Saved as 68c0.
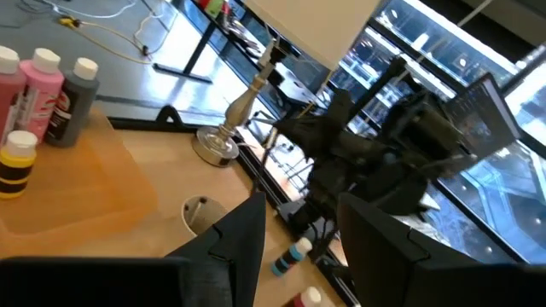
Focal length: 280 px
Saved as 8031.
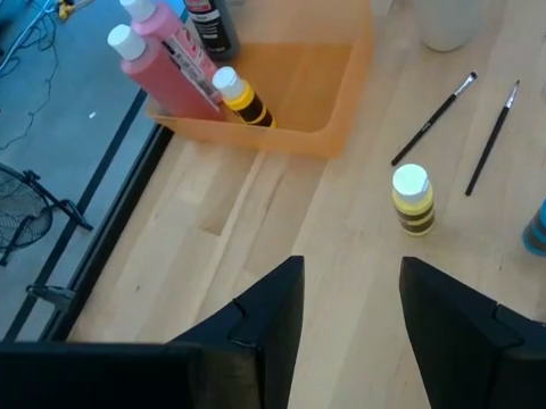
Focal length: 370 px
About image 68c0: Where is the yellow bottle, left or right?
left
